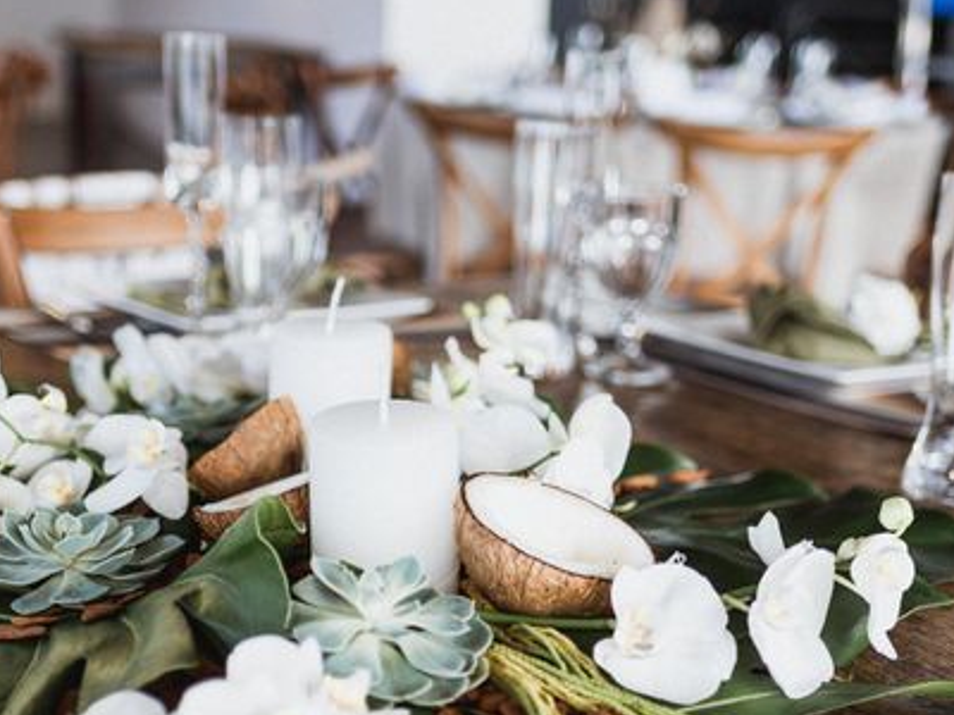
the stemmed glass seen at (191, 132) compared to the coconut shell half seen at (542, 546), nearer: coconut shell half
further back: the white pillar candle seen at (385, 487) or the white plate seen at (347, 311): white plate
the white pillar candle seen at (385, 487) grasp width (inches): 3
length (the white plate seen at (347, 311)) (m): 0.26
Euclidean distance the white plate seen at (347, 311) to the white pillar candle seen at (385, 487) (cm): 75
